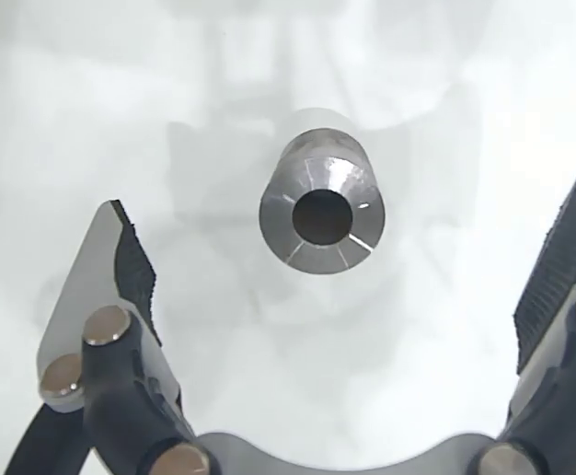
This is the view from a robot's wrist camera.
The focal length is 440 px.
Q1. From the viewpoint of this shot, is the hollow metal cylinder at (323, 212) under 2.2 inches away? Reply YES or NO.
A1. NO

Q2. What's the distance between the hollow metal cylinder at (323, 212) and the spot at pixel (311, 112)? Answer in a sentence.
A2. The distance is about 2.3 inches.

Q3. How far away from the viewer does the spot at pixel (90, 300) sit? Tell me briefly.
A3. Close to 3.9 inches.

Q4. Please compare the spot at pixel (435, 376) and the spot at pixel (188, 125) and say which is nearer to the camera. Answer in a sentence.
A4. The nearer one is the spot at pixel (188, 125).

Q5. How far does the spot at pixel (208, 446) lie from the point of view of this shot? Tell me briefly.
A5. Maybe 2.8 inches.

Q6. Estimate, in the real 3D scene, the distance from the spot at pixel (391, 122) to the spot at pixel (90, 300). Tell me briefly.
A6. Best guess: 4.9 inches.

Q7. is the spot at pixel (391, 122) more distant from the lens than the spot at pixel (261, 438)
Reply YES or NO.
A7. NO

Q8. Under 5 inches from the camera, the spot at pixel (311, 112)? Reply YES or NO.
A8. NO

